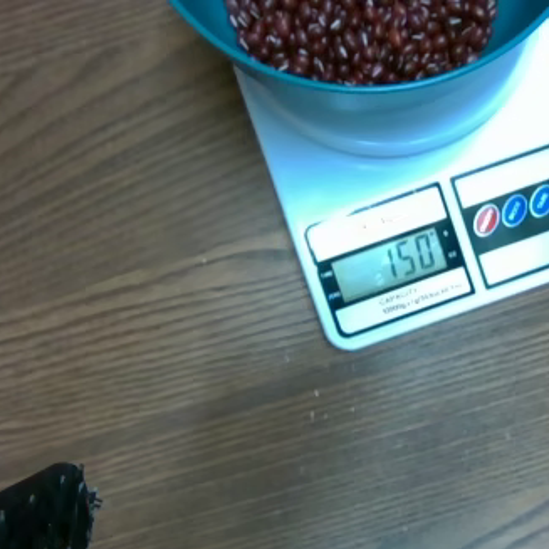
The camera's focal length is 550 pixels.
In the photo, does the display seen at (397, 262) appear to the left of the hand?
no
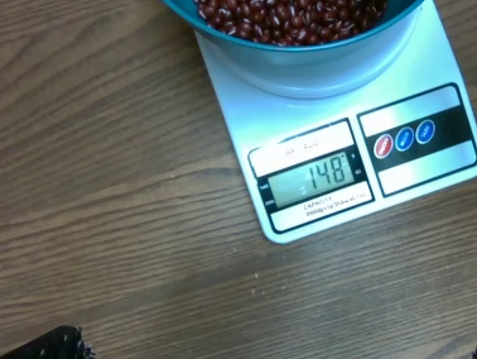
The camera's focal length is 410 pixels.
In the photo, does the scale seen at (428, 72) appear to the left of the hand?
no
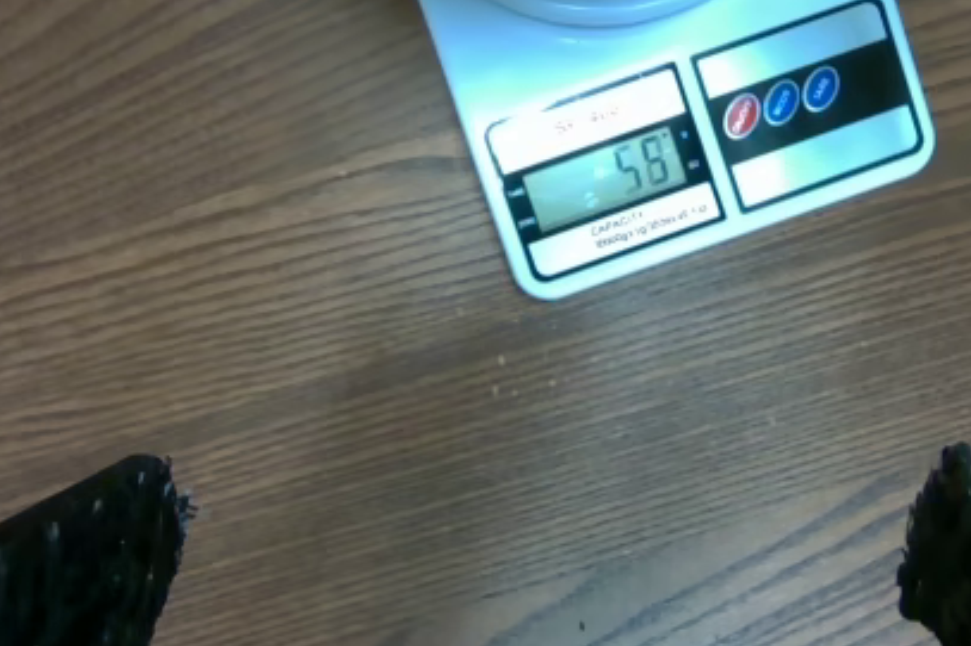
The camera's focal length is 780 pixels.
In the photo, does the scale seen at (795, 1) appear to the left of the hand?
no
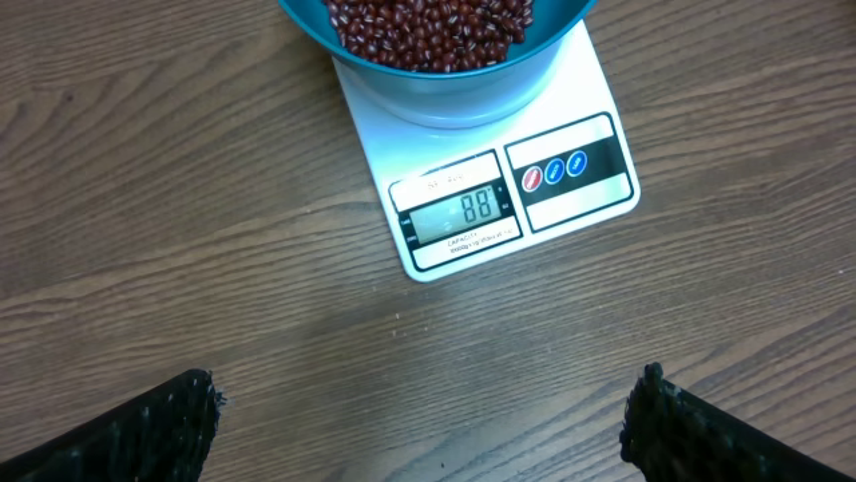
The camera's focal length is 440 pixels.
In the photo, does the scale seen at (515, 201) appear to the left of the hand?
no
